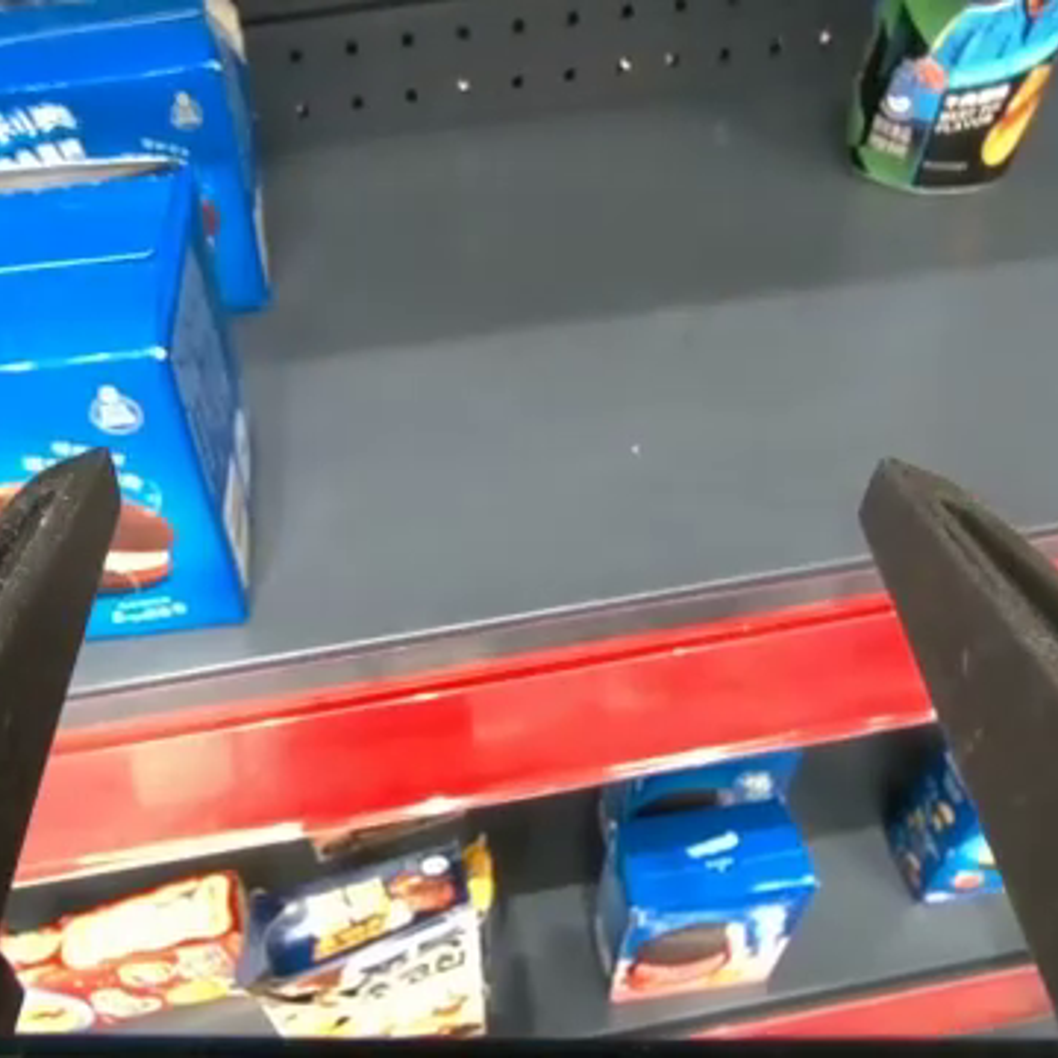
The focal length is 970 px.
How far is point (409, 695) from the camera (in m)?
0.244
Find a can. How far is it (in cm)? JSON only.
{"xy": [965, 54], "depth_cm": 33.5}
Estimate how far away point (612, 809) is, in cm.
54.7
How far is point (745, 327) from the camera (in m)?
0.319
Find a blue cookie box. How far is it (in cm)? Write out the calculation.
Location: (933, 827)
Edge pixels: (914, 776), (957, 895)
Size in the image = sqrt((957 - 914)^2 + (895 - 776)^2) = 127 px
True size ≈ 7.0 cm
Distance from the camera = focal length * true size / size in the image = 970 * 7.0 / 127 = 53.5 cm
